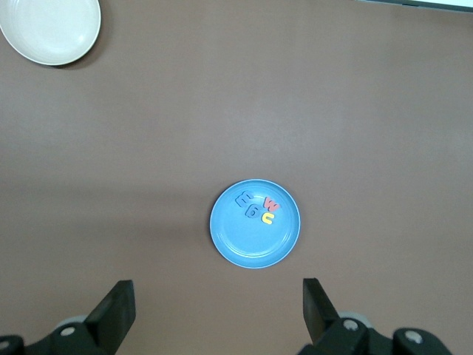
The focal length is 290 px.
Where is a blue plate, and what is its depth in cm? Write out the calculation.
Position in the image: (255, 248)
Edges: (210, 224), (300, 224)
Size in pixels = 300 − 210 = 90 px
Actual size ≈ 19.8 cm
Depth = focal length × actual size / size in pixels = 290 × 19.8 / 90 = 63.8 cm
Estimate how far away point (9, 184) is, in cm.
61.0
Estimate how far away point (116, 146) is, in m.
0.618
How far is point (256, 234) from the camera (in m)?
0.643
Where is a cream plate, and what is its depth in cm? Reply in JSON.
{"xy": [49, 26], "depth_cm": 59.0}
